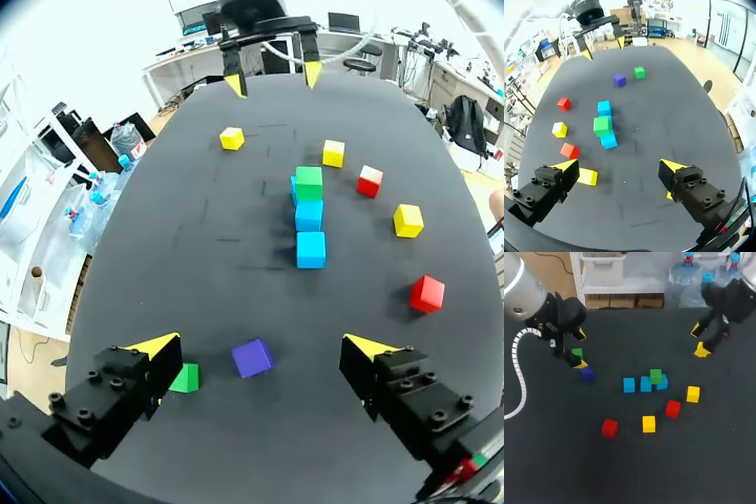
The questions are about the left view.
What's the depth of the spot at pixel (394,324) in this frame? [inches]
7.7
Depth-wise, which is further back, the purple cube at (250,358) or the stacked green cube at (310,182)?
stacked green cube
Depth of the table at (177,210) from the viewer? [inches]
13.0
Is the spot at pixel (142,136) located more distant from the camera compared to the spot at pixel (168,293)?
Yes
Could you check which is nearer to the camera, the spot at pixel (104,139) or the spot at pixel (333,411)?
spot at pixel (333,411)
